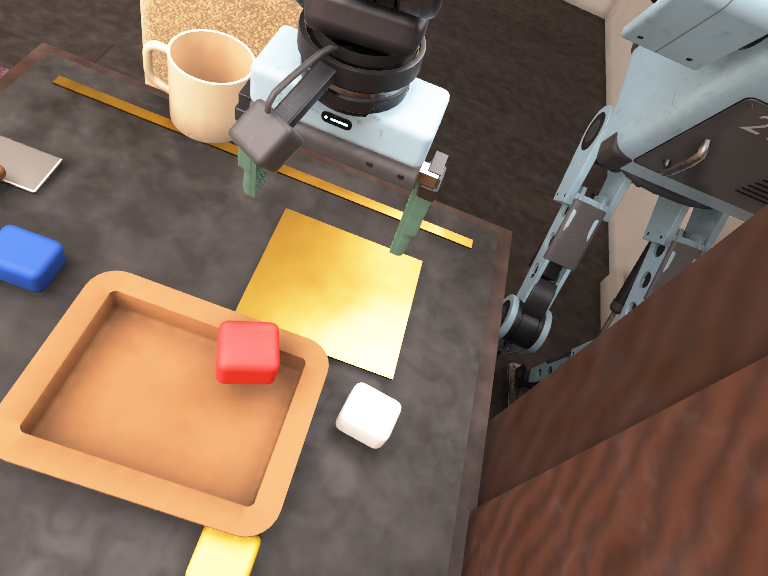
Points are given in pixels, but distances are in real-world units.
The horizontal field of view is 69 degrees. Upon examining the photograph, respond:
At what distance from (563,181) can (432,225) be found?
1.581 feet

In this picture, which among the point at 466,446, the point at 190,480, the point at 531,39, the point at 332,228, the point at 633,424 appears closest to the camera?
the point at 633,424

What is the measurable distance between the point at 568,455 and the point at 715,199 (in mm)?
672

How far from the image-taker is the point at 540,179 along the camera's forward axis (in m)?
2.129

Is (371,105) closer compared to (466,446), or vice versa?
(371,105)

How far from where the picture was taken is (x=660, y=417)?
1.096ft

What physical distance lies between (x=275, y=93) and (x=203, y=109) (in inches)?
17.74

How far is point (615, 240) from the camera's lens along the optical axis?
2000mm

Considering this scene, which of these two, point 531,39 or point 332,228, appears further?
point 531,39

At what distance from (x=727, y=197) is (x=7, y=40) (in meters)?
2.004

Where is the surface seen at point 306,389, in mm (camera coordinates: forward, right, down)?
(527, -73, 96)

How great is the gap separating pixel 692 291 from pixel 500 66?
2.366 metres

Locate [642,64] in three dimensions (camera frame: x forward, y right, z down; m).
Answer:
(0.881, 0.409, -0.354)

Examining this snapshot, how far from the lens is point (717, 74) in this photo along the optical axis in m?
0.662

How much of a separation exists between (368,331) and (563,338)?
1259 millimetres

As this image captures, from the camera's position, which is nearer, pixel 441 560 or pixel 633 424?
pixel 633 424

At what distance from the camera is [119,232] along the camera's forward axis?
1.964ft

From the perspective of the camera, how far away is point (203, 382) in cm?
53.3

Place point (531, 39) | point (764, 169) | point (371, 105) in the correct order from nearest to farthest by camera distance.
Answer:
point (371, 105)
point (764, 169)
point (531, 39)

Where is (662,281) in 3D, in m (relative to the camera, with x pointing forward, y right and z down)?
(1.074, 0.537, -0.013)

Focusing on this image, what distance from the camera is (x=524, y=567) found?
420 mm

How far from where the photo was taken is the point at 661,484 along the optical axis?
1.026ft

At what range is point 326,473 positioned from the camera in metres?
0.525
